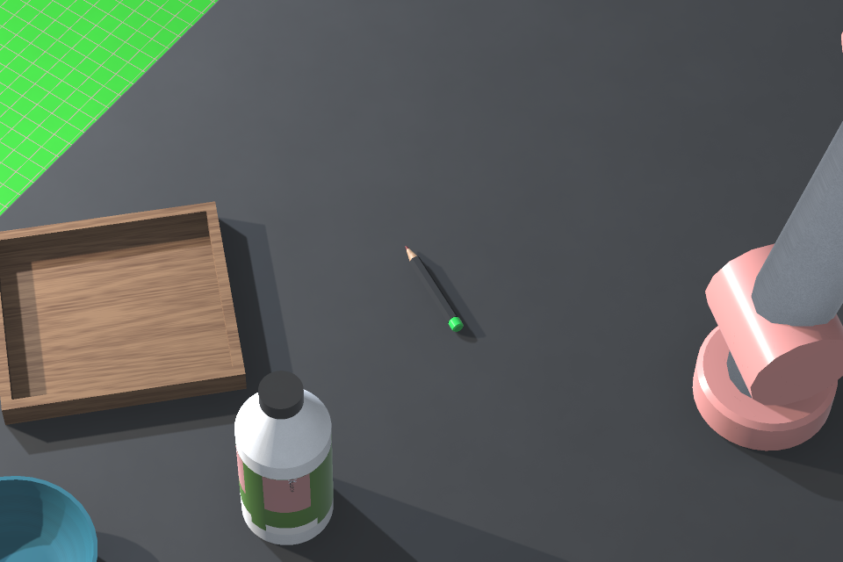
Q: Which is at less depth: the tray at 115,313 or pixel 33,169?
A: tray at 115,313
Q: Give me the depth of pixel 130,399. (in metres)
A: 1.71
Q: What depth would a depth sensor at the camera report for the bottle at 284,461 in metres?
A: 1.57
